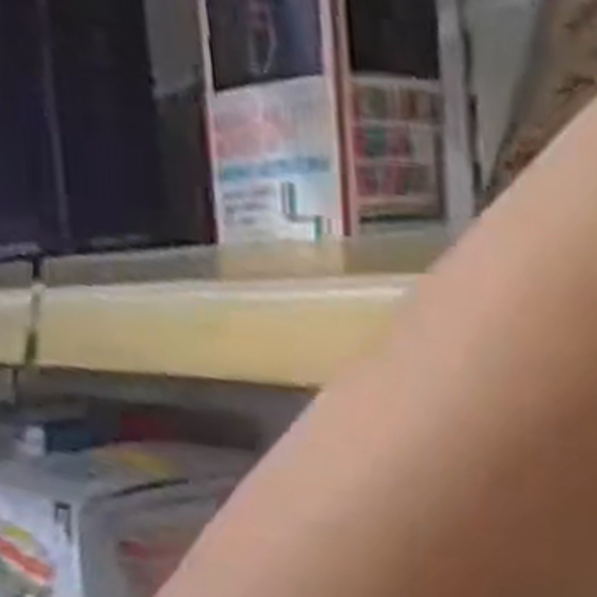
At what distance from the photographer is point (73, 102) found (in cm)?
94.3

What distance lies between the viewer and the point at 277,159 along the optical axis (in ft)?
2.103

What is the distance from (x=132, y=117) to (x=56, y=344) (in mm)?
291

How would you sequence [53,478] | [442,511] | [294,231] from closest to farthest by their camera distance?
[442,511] < [294,231] < [53,478]

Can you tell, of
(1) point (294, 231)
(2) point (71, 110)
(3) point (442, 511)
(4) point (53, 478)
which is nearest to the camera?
(3) point (442, 511)

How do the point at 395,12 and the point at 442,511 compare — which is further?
the point at 395,12

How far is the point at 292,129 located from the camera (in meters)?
0.635

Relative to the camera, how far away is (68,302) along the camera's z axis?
2.453 ft

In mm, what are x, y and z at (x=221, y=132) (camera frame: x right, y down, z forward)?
(-41, -89, 675)

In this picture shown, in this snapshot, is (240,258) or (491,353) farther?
(240,258)

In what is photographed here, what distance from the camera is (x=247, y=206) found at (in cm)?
66.5

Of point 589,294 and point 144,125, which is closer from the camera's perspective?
point 589,294

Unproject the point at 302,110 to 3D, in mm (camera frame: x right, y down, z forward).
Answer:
(2, -94, 631)

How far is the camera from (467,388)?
0.181m

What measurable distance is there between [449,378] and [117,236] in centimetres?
80.4

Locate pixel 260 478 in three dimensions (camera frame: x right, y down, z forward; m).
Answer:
(-0.006, 0.028, 0.194)

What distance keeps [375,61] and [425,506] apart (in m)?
0.482

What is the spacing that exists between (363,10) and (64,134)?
375 millimetres

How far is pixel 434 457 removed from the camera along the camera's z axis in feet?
0.576

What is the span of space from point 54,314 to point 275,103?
7.86 inches

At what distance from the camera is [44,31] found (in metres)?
0.921

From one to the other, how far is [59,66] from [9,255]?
0.147 m

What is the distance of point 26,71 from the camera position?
0.914 metres
